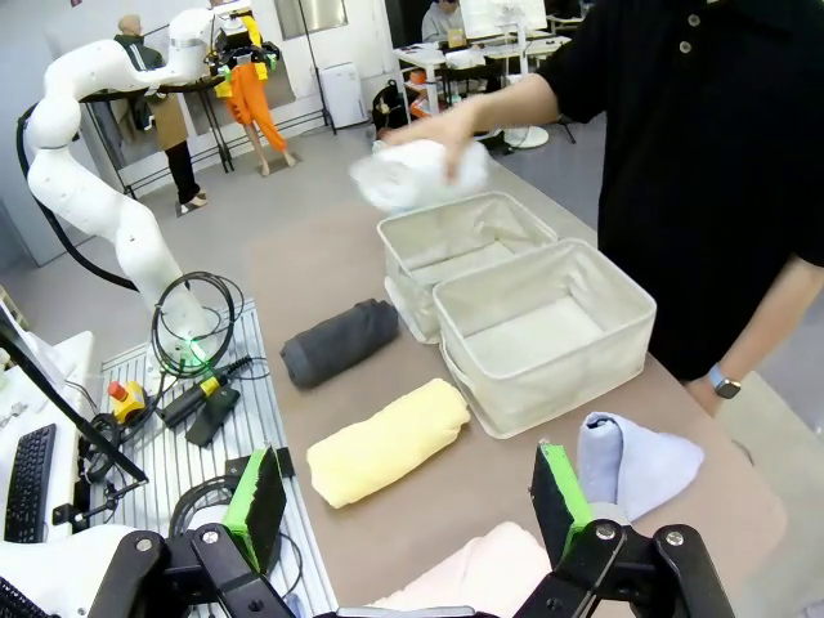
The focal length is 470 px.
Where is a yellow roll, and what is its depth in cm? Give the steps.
Pixel: (370, 453)
Opposite edges: (313, 485), (465, 402)
Apparent span = √((465 − 313)² + (485 − 402)²) = 173 px
True span ≈ 23.7 cm
Distance = focal length × true span ÷ apparent span = 470 × 23.7 ÷ 173 = 64.4 cm
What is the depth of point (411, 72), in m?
3.396
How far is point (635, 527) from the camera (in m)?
0.519
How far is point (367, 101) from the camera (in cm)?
424.1
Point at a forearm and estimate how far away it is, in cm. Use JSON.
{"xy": [800, 282], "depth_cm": 48.0}
